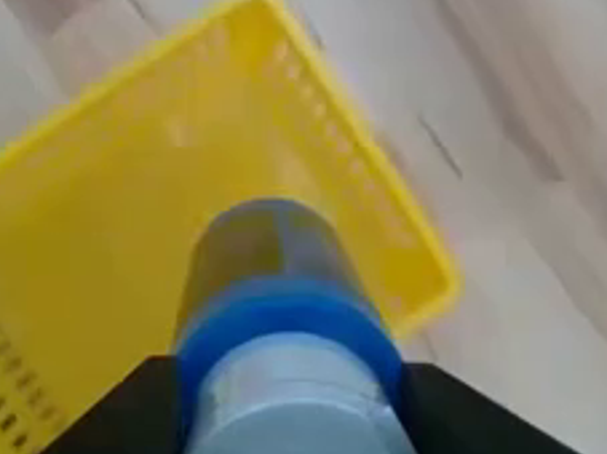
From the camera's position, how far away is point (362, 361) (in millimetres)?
104

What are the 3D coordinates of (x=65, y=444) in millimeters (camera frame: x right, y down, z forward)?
(-22, 20, 78)

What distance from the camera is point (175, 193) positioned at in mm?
311

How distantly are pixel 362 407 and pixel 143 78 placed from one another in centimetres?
19.8

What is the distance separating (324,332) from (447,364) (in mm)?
229

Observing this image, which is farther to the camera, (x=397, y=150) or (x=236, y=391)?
(x=397, y=150)

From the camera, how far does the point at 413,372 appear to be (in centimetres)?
10.1

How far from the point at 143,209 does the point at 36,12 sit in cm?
8.2

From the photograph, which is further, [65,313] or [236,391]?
[65,313]

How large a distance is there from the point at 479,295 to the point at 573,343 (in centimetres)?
3.9

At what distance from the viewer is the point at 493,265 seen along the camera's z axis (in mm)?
325

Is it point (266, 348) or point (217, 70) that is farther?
point (217, 70)

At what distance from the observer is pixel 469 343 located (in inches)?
12.83

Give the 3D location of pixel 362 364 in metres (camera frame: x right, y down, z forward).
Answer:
(0.007, 0.016, 0.102)

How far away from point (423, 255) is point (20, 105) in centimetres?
15.4

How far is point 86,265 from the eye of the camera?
0.309m

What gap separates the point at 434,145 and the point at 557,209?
50 mm

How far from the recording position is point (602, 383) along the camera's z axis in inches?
12.99

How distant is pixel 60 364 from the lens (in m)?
0.309

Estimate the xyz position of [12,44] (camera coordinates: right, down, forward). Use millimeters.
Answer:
(-106, -67, 308)

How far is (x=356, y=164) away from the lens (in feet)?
0.898
